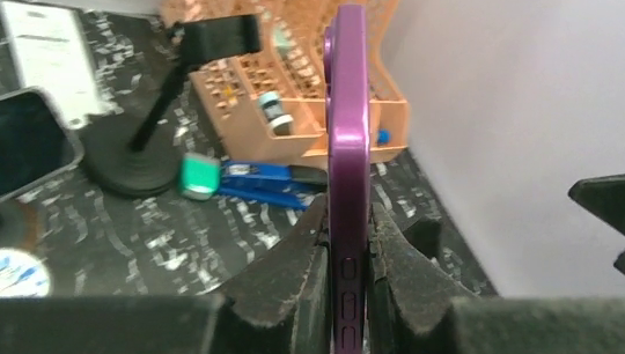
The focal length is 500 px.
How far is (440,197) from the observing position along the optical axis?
917mm

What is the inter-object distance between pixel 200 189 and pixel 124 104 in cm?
14.9

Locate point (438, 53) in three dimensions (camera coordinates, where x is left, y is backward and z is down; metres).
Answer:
(-0.241, -0.929, -0.235)

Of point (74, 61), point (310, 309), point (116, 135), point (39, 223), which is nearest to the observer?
point (310, 309)

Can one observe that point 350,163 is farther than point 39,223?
No

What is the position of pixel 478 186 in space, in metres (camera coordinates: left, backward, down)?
(-0.302, -0.886, 0.018)

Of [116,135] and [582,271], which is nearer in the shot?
[116,135]

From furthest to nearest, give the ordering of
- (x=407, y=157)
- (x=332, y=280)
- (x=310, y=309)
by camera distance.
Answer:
(x=407, y=157) → (x=332, y=280) → (x=310, y=309)

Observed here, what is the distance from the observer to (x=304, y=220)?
0.126 metres

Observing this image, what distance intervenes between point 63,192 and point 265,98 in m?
0.245

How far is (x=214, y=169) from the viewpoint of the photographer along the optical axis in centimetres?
62.6

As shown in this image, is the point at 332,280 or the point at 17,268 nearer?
the point at 332,280

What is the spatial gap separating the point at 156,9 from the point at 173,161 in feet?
0.975

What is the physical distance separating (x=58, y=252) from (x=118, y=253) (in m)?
0.054

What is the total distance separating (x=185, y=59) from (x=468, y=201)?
631 millimetres

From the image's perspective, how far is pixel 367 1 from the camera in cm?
83.4

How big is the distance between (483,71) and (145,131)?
0.589m

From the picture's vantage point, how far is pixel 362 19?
12.4cm

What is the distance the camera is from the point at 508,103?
2.727ft

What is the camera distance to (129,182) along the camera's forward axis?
557 mm

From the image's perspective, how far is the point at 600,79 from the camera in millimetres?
721

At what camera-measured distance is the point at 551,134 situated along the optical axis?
30.77 inches

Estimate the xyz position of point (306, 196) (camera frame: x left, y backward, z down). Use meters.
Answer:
(0.007, -0.701, 0.026)
